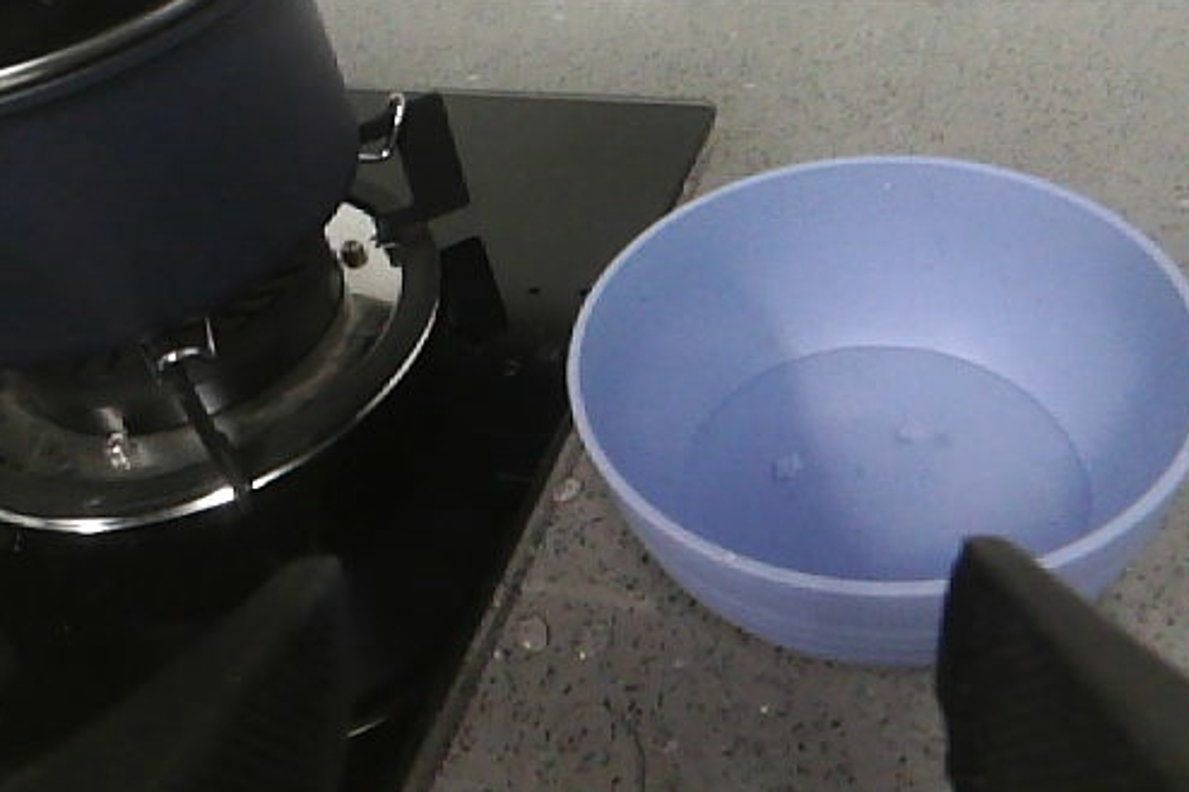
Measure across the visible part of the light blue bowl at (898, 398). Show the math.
Real size ≈ 14.3 cm
Opposite edges: (621, 510), (1184, 276)
Size in pixels = √((1184 - 621)² + (510 - 276)²) = 610 px
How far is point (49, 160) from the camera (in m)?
0.282
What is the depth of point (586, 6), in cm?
58.3
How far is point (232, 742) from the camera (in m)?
0.084
